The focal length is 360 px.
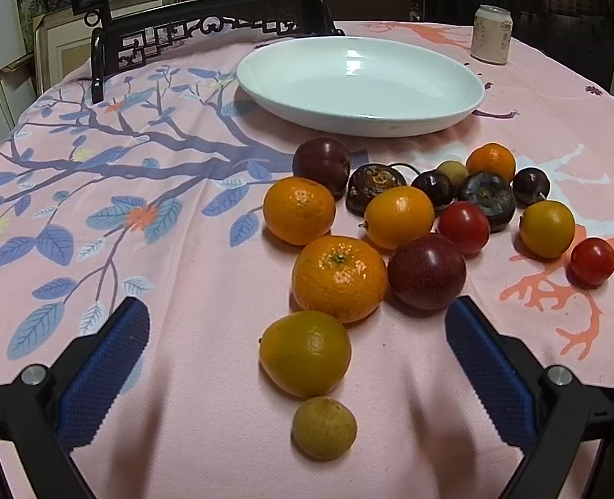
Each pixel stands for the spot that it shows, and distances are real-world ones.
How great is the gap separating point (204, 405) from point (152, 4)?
51.33 inches

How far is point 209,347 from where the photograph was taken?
16.5 centimetres

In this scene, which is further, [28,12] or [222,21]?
[28,12]

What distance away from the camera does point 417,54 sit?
39.5 centimetres

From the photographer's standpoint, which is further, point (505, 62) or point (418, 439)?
point (505, 62)

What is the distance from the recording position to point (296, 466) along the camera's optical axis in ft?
0.417

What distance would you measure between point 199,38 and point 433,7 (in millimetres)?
882

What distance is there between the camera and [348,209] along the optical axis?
0.237 metres

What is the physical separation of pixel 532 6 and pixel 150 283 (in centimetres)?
146.4

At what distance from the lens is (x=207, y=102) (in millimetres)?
350

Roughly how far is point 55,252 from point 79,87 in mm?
358

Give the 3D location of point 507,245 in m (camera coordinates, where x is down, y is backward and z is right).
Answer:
(0.002, -0.208, 0.128)

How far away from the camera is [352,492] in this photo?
0.118 meters

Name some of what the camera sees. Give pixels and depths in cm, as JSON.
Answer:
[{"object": "pink tablecloth", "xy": [60, 269], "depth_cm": 19.6}, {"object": "white plate", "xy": [359, 118], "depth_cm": 24.8}]

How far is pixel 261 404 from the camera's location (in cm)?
14.7

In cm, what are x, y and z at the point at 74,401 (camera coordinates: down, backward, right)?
(3.7, -6.5, -5.1)

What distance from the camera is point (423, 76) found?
0.383 m
